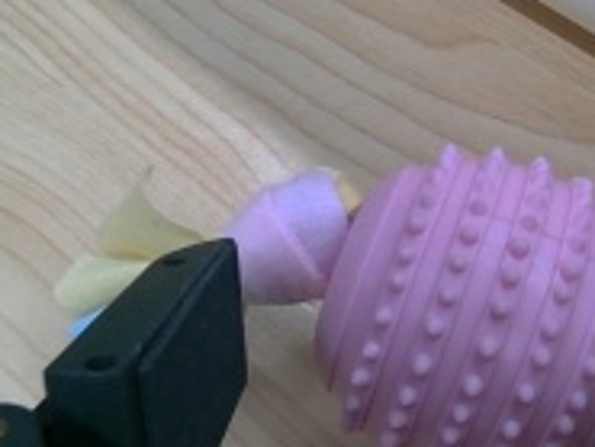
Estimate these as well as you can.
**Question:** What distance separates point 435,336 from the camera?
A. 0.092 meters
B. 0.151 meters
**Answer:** A.

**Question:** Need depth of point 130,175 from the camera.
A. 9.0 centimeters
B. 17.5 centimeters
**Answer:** B.

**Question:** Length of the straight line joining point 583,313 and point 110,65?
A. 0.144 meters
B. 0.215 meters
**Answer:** A.

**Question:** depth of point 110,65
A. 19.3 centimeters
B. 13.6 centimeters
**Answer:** A.

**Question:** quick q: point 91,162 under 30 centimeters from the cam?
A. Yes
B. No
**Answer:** A.

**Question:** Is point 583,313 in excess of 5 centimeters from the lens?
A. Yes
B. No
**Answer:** A.

